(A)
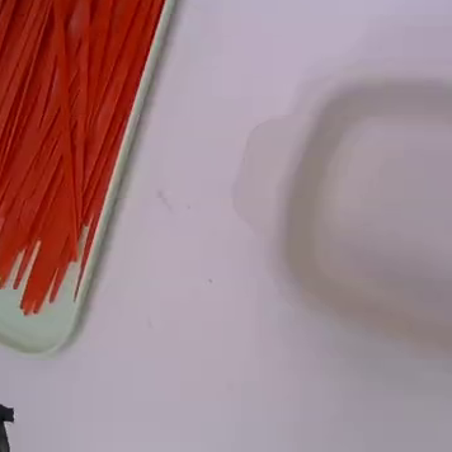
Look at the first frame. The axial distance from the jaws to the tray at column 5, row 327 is 218 mm.
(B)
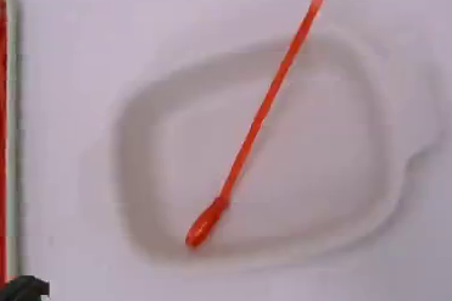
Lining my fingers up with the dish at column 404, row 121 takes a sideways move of 88 mm to the right.
